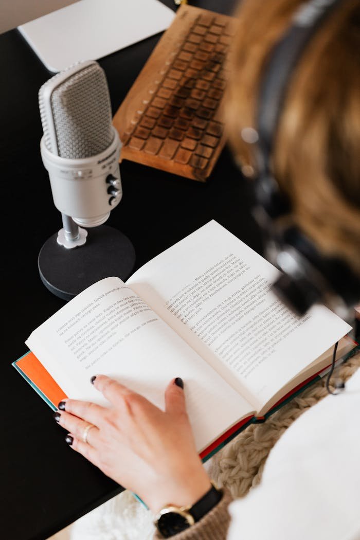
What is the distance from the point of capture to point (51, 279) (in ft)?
2.66

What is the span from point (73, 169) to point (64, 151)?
0.08 feet

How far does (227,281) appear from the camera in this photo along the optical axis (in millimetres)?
815

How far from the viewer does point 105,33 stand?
3.81ft

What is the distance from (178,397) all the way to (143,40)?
0.81m

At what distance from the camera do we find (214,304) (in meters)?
0.79

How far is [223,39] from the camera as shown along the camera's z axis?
1.08 meters

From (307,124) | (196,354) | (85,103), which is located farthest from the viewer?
(196,354)

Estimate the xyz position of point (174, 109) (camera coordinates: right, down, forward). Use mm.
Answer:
(-10, -279, 986)

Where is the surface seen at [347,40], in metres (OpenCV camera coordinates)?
(0.10, -0.13, 0.32)

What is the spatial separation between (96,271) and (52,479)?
0.99ft

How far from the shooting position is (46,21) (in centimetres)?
118

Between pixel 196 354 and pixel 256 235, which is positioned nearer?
pixel 196 354

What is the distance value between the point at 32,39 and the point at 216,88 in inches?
15.9

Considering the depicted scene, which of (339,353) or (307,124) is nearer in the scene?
(307,124)

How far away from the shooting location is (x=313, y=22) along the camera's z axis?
33 centimetres

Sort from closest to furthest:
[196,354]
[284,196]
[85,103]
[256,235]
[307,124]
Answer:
[307,124], [284,196], [85,103], [196,354], [256,235]

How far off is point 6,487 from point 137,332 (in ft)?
0.77

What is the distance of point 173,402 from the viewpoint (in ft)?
2.17

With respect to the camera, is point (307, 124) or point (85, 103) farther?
point (85, 103)

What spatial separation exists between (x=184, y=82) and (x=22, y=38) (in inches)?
15.2

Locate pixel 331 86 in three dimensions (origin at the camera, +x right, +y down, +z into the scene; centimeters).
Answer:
(8, -10, 32)

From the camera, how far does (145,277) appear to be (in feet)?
2.66
